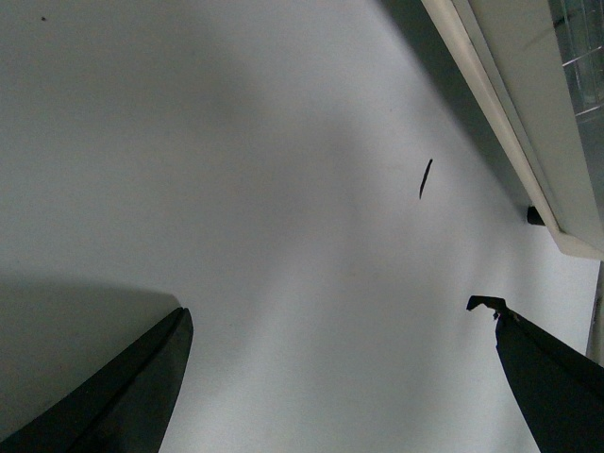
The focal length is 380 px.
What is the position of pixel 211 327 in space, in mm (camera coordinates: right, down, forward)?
(-26, 27, 107)

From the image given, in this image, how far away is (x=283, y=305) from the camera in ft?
0.414

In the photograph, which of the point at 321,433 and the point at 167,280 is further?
the point at 321,433

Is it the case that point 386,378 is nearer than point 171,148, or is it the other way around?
point 171,148

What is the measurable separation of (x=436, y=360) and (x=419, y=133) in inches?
5.13

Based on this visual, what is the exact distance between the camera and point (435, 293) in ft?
0.692

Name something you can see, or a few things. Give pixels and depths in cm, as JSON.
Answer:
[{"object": "table", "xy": [237, 189], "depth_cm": 11.0}]

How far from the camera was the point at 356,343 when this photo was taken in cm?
15.9

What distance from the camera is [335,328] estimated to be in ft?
0.484

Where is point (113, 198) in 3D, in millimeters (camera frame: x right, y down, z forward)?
(-44, -8, 87)

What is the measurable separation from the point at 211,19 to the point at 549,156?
175 millimetres

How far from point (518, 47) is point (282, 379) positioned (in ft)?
0.466

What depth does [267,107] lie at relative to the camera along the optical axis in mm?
115

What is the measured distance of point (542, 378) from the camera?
82mm

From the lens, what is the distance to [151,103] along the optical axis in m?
0.092

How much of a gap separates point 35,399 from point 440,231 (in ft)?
0.618

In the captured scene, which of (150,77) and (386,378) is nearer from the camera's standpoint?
(150,77)

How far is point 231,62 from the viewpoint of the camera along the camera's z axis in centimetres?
10.6
